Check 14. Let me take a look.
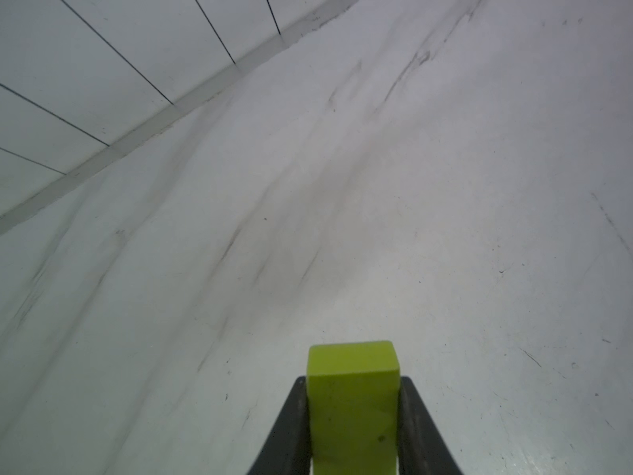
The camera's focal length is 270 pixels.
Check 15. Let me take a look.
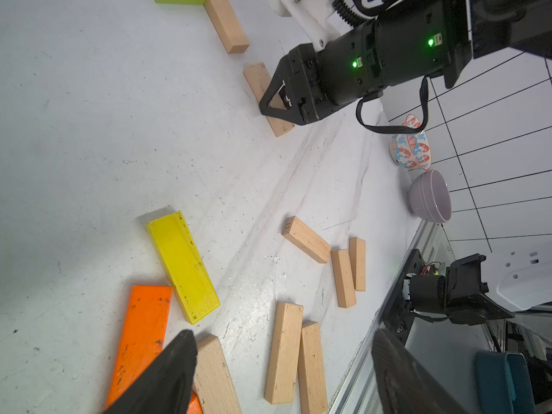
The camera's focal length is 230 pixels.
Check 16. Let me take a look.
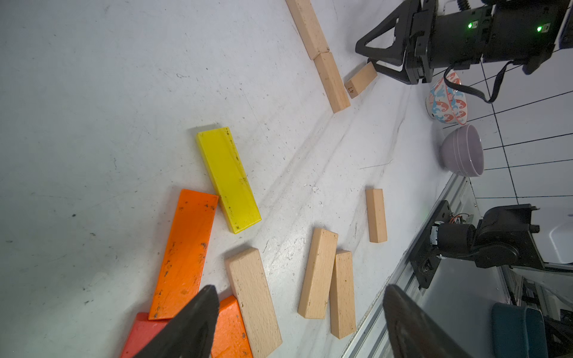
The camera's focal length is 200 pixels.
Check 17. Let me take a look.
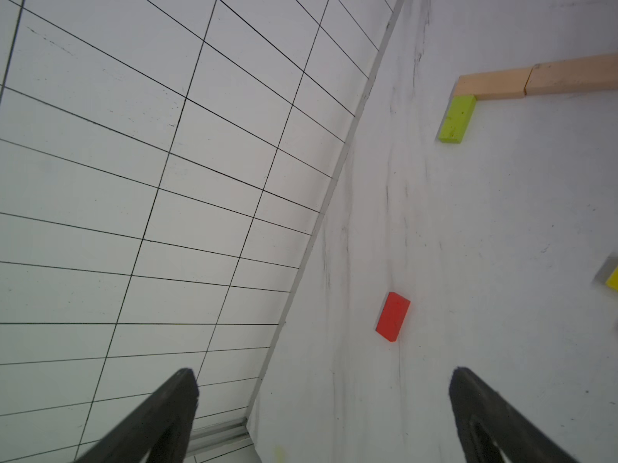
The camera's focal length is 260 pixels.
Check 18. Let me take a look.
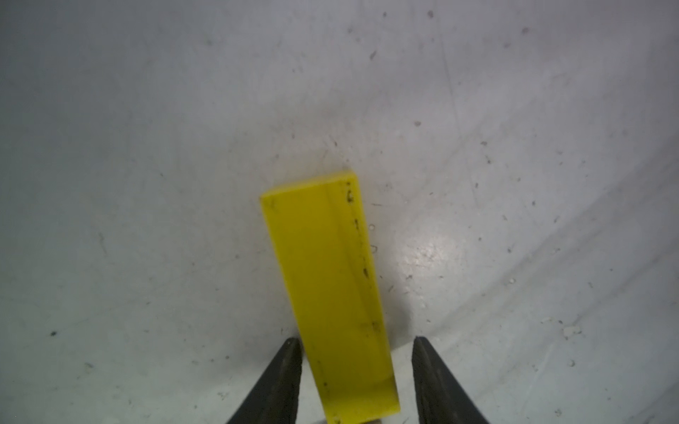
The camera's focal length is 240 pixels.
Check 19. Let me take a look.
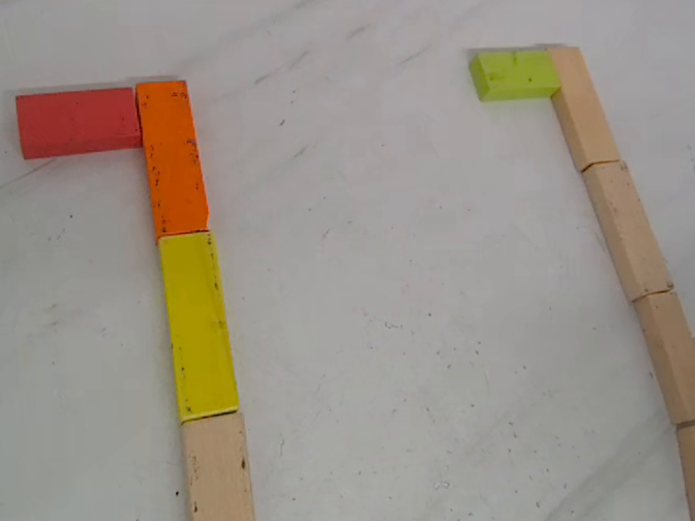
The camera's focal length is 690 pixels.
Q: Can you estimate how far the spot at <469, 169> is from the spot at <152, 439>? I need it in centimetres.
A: 24.6 cm
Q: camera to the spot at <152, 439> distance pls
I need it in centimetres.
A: 34.8 cm
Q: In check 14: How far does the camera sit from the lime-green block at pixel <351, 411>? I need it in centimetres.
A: 7.9 cm
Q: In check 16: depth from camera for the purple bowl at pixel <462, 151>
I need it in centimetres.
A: 43.9 cm
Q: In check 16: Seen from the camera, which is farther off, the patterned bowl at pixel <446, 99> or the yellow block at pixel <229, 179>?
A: The patterned bowl
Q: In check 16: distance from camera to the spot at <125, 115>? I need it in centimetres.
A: 15.5 cm
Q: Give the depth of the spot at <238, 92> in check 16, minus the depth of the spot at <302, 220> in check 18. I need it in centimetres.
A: 14.2 cm
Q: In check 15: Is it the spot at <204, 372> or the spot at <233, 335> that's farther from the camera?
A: The spot at <233, 335>
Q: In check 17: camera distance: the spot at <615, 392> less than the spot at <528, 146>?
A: Yes
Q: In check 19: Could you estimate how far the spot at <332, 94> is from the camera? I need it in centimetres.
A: 43.9 cm
